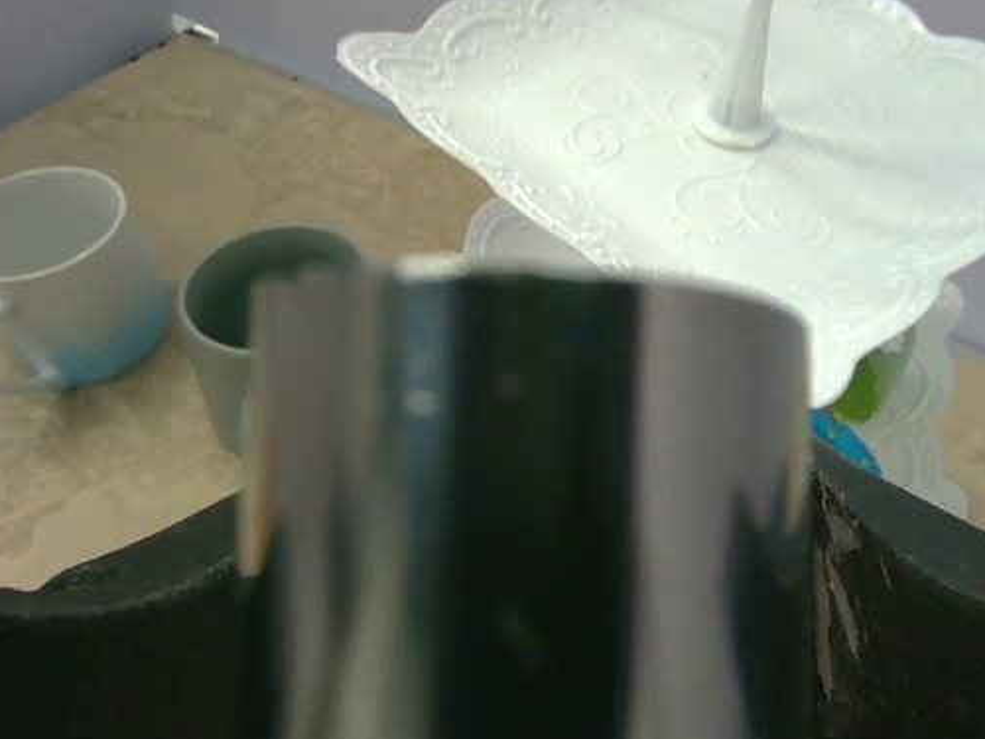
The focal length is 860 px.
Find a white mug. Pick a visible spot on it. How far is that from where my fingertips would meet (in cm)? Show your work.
Where the fingertips would meet: pixel (572, 413), depth ≈ 15.0 cm
White mug: pixel (40, 237), depth ≈ 47.0 cm
Ahead = object depth - fingertip depth = 47.0 - 15.0 = 32.0 cm
Right of the fingertips ≈ -29.8 cm
Down from the fingertips ≈ -6.4 cm
Total distance = sqrt(ahead^2 + right^2 + down^2) = sqrt(32.0^2 + (-29.8)^2 + (-6.4)^2) = 44.2 cm
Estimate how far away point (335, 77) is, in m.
0.697
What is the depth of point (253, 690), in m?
0.075
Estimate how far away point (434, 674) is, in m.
0.070
